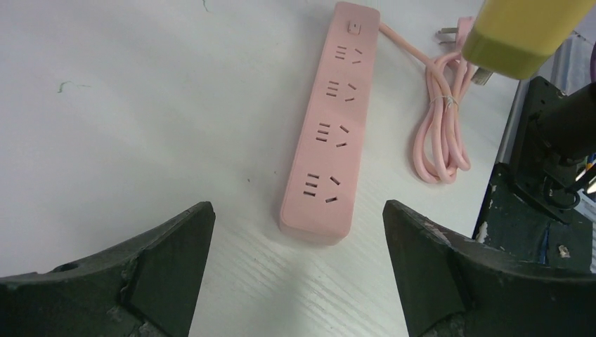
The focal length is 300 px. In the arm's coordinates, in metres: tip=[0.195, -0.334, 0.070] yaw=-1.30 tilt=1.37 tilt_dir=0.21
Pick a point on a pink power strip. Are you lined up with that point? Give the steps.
Pink power strip: pixel (317, 207)
Spot straight below the gripper: (281, 229)
Gap right in the image ≈ 0.020 m
Gap up in the image ≈ 0.013 m
Image right, in the arm's axes = (cos(yaw), sin(yaw)) = (cos(-1.30), sin(-1.30)) = (0.267, -0.964)
Image up, in the arm's axes = (-sin(yaw), cos(yaw)) = (0.964, 0.267)
Move = gap right × image right + gap up × image up = 0.020 × (0.267, -0.964) + 0.013 × (0.964, 0.267) = (0.018, -0.016) m
Goal = tip + move = (0.195, -0.334) + (0.018, -0.016) = (0.213, -0.350) m
Distance to move = √(0.018² + (-0.016)²) = 0.024 m
Lined up (within 0.02 m)? 0.024 ≥ 0.02, so no
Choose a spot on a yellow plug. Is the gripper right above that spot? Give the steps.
Yellow plug: pixel (522, 28)
Spot straight below the gripper: (281, 229)
Gap right in the image ≈ 0.050 m
Gap up in the image ≈ 0.034 m
Image right, in the arm's axes = (cos(yaw), sin(yaw)) = (cos(-1.30), sin(-1.30)) = (0.267, -0.964)
Image up, in the arm's axes = (-sin(yaw), cos(yaw)) = (0.964, 0.267)
Move = gap right × image right + gap up × image up = 0.050 × (0.267, -0.964) + 0.034 × (0.964, 0.267) = (0.046, -0.039) m
Goal = tip + move = (0.195, -0.334) + (0.046, -0.039) = (0.241, -0.373) m
Distance to move = √(0.046² + (-0.039)²) = 0.060 m
Lined up (within 0.02 m)? 0.060 ≥ 0.02, so no
